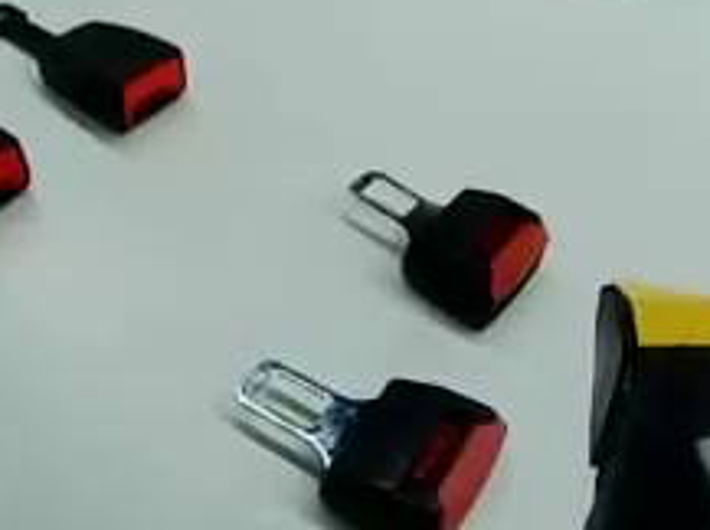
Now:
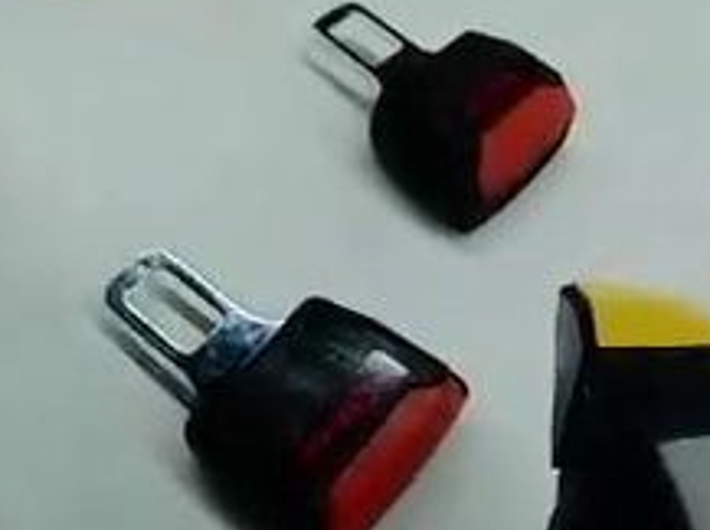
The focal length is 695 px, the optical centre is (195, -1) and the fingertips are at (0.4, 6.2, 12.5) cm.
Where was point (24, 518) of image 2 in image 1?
out of view
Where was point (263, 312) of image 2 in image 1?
[358, 393]
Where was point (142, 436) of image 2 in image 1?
[271, 495]
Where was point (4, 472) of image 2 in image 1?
out of view
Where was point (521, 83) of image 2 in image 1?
[513, 222]
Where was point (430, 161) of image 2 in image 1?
[452, 282]
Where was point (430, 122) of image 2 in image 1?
[451, 253]
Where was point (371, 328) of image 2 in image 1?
[443, 394]
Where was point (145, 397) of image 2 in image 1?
[271, 467]
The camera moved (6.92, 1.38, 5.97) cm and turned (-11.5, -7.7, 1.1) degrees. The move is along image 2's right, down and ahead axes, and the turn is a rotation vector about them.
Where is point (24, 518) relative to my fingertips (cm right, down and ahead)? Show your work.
Same point in image 1: out of view, so can't triangulate
Depth ≈ 13.1 cm
Right of the camera ≈ -4.2 cm
Down from the camera ≈ 12.7 cm
Offset = (right, down, depth) − fingertips = (-4.2, 12.7, 13.1) − (0.4, 6.2, 12.5) = (-4.6, 6.5, 0.6) cm
If I closed now, would that point be between the fingertips? no
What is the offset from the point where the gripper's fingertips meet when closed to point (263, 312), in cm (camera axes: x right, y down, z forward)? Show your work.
Same point in image 1: (358, 393)
Lens distortion: too large to triangulate
Depth ≈ 17.5 cm
Right of the camera ≈ 1.8 cm
Down from the camera ≈ 8.5 cm
Offset = (right, down, depth) − fingertips = (1.8, 8.5, 17.5) − (0.4, 6.2, 12.5) = (1.4, 2.3, 5.0) cm
If I closed now, would that point be between the fingertips? no
